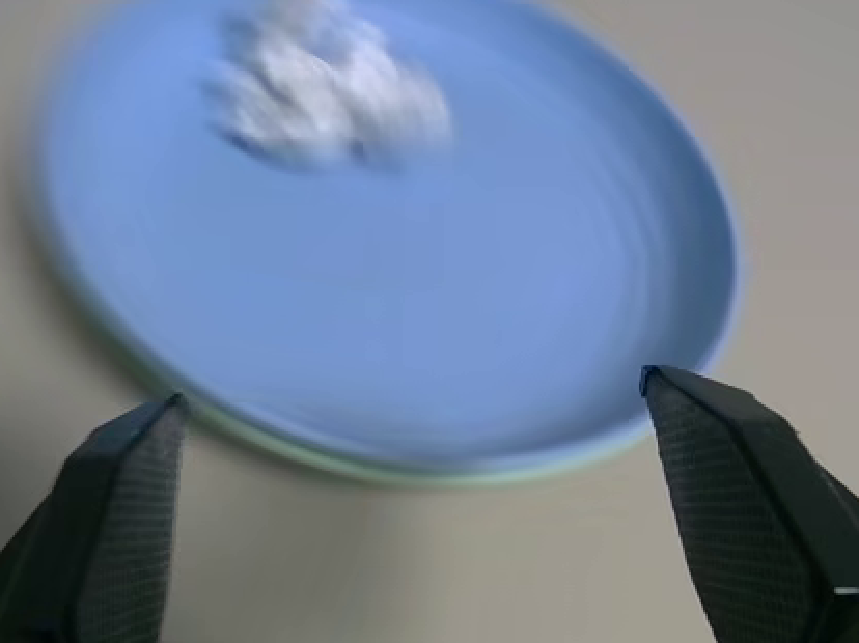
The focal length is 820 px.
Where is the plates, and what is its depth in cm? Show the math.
Position in the image: (530, 287)
Opposite edges: (38, 137), (736, 298)
Apparent span = √((736 − 38)² + (298 − 137)²) = 716 px
True span ≈ 19.9 cm
Distance = focal length × true span ÷ apparent span = 820 × 19.9 ÷ 716 = 22.8 cm
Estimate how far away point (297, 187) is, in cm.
25.1
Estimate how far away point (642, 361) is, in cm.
23.4
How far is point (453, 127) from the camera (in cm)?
27.5
